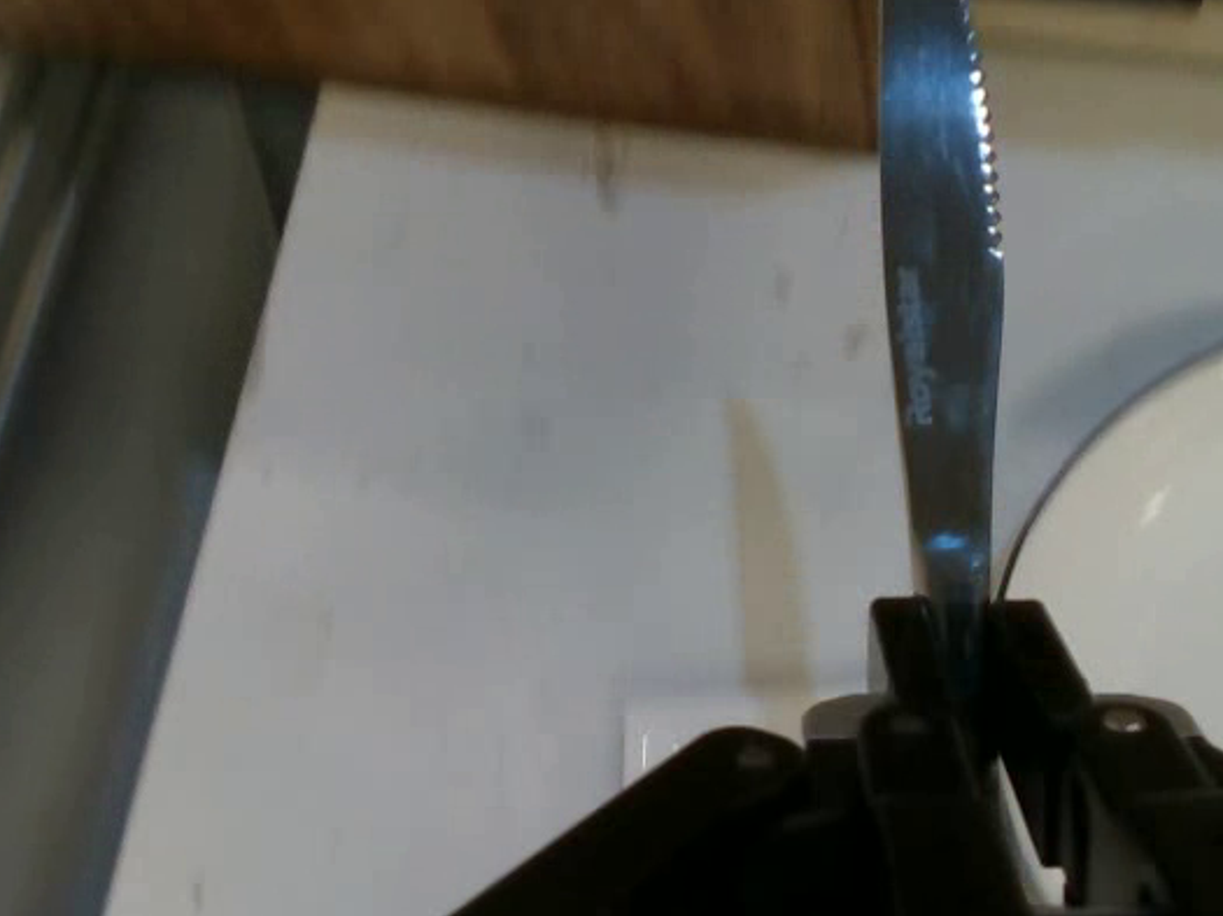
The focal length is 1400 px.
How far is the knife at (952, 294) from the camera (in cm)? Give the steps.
Actual size ~ 1.4 cm
Endpoints: (886, 300), (1002, 290)
Size in pixels = sqrt((1002 - 886)**2 + (300 - 290)**2) = 116 px
Depth = focal length * actual size / size in pixels = 1400 * 1.4 / 116 = 16.9 cm
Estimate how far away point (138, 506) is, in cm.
42.5
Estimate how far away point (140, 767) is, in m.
0.396
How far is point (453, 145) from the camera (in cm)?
44.4
